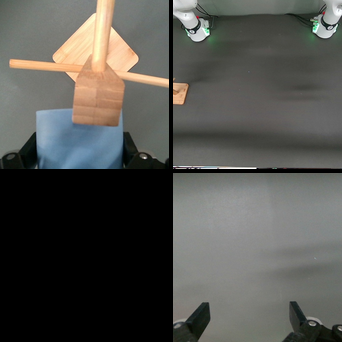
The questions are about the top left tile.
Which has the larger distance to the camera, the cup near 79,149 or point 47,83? Point 47,83
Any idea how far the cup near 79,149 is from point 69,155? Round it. 1 cm
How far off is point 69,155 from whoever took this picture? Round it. 11 cm
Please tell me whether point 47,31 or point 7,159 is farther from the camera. Point 47,31
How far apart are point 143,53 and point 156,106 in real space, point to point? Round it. 15 cm
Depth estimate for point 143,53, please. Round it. 40 cm
